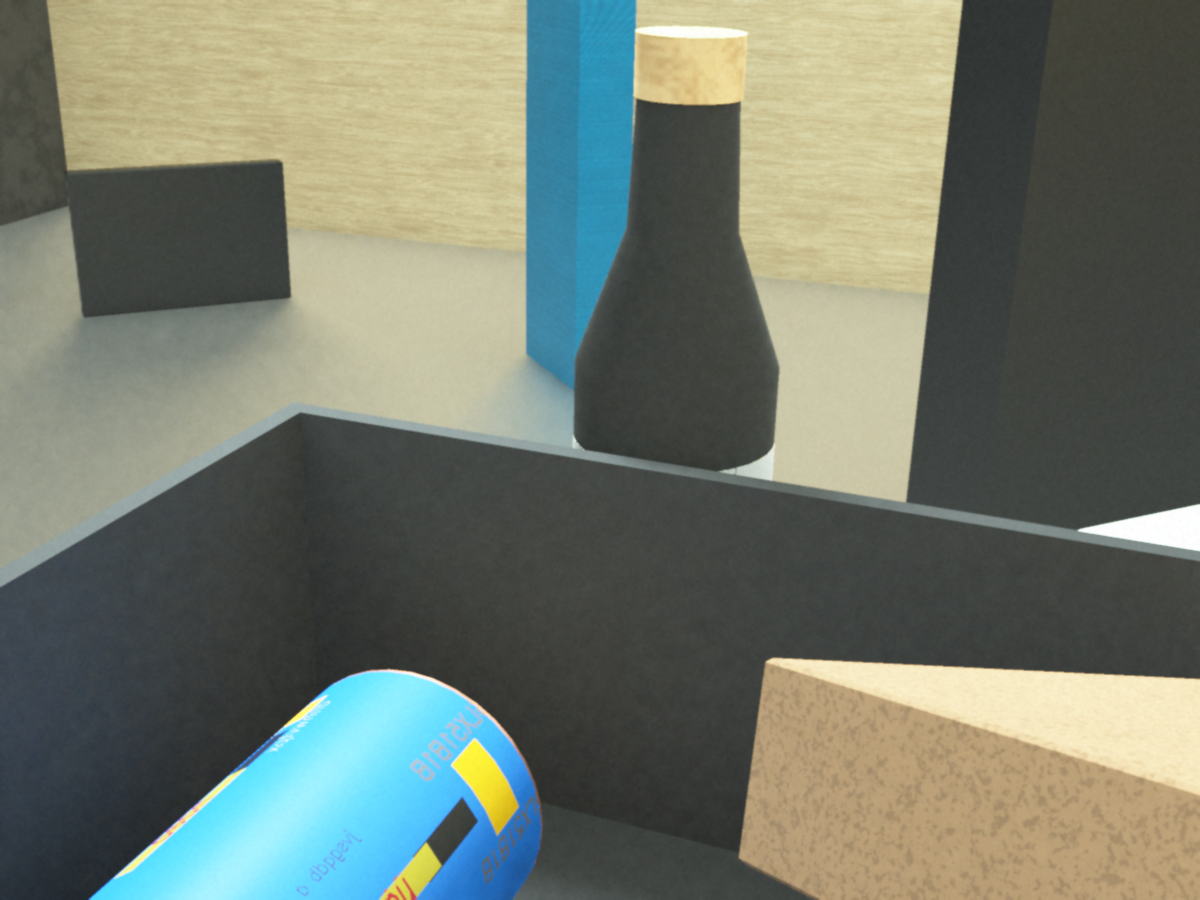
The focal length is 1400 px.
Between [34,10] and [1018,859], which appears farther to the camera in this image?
[34,10]

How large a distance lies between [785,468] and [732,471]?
2147 millimetres

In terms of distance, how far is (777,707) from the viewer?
0.23 m

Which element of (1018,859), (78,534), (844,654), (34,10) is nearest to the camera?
(1018,859)

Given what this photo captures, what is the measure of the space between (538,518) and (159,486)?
10.3 cm

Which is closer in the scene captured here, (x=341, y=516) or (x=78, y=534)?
(x=78, y=534)

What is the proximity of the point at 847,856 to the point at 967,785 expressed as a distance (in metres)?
0.03

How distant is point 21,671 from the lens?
32.0 cm

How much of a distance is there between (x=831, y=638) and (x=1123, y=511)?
165.9cm

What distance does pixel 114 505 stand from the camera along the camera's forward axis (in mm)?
351

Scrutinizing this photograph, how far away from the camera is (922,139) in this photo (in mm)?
3520

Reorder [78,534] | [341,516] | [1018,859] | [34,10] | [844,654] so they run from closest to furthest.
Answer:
1. [1018,859]
2. [78,534]
3. [844,654]
4. [341,516]
5. [34,10]

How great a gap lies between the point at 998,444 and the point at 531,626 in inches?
57.00

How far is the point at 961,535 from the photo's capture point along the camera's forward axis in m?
0.35

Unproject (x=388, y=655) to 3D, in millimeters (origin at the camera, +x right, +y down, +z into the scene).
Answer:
(-66, 64, 435)

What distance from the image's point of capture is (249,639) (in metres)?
0.41

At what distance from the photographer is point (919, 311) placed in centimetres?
349.4

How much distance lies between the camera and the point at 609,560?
0.39 m

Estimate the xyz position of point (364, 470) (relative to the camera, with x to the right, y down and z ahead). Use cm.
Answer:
(-7.0, 0.6, 41.4)

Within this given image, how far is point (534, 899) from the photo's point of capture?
1.285ft

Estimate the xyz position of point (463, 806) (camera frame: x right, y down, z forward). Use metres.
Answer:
(-0.029, 0.075, 0.296)

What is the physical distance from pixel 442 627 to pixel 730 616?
9.2cm
